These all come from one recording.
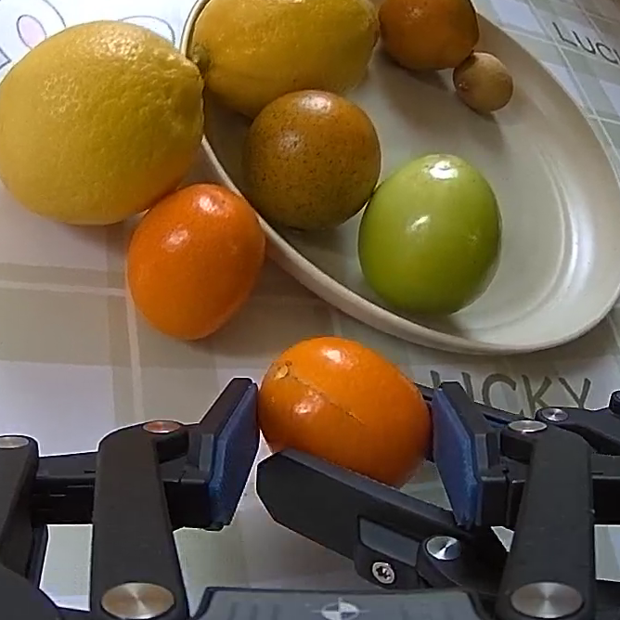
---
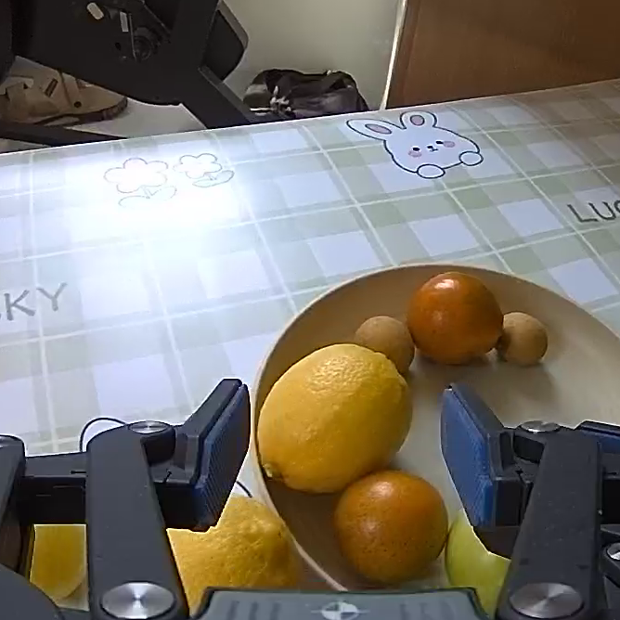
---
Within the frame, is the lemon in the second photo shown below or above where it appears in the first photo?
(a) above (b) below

(b)

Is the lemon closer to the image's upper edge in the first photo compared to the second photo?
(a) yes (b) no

(a)

